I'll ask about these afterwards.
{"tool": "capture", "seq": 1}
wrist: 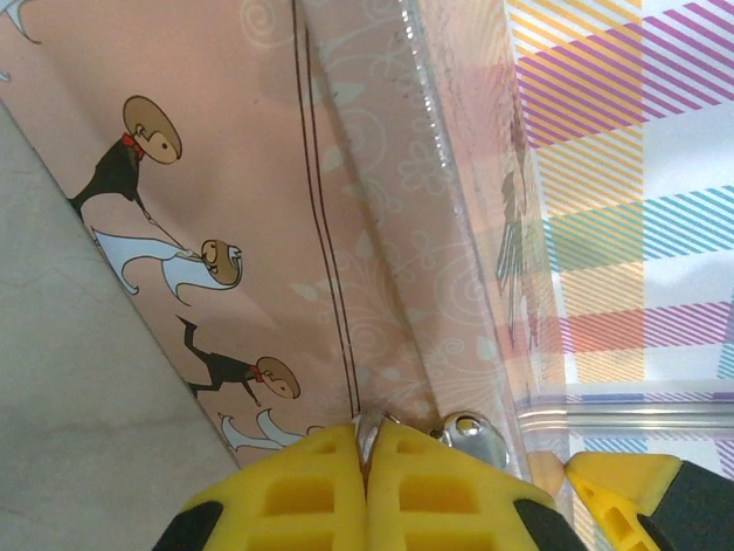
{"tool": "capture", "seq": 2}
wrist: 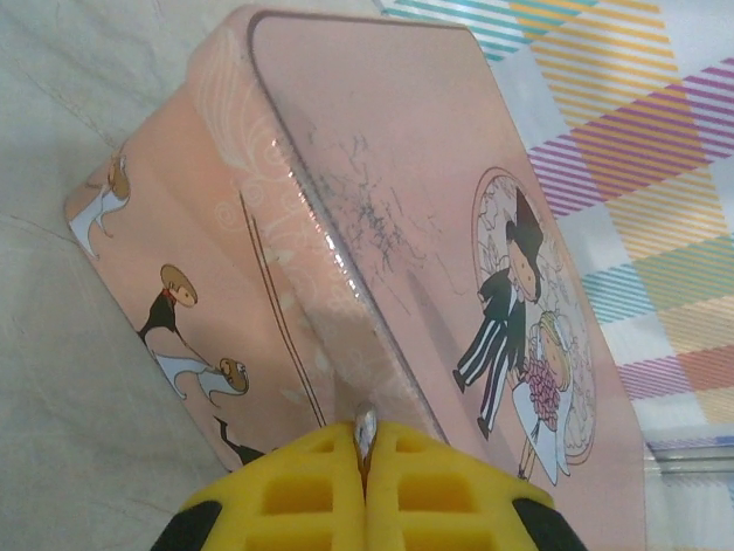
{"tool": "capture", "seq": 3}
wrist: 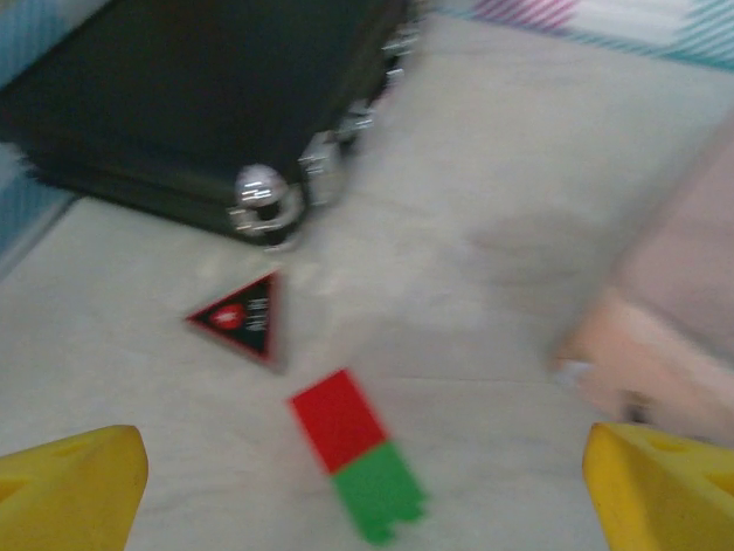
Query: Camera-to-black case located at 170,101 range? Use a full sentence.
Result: The black case located at 170,101 appears at a camera distance of 0.261 m.
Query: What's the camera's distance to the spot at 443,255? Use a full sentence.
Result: Looking through the camera, the spot at 443,255 is about 0.283 m away.
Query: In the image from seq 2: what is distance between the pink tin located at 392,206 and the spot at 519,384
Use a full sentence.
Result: Between the pink tin located at 392,206 and the spot at 519,384, the distance is 0.072 m.
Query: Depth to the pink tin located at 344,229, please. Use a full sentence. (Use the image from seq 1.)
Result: The estimated depth of the pink tin located at 344,229 from the camera is 0.081 m.
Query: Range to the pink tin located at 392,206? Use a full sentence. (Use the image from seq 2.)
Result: The pink tin located at 392,206 sits 0.113 m from the camera.
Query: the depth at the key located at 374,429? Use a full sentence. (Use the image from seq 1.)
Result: The range from the camera to the key located at 374,429 is 0.086 m.
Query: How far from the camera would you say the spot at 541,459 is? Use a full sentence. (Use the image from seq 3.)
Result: The estimated depth of the spot at 541,459 from the camera is 0.221 m.
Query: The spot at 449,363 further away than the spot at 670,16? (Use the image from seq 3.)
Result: No.
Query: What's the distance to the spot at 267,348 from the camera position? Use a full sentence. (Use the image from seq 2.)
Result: Along the camera's viewing axis, the spot at 267,348 is 0.113 m out.
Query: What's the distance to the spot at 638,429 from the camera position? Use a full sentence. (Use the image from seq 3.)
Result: The spot at 638,429 lies at roughly 0.086 m from the camera.
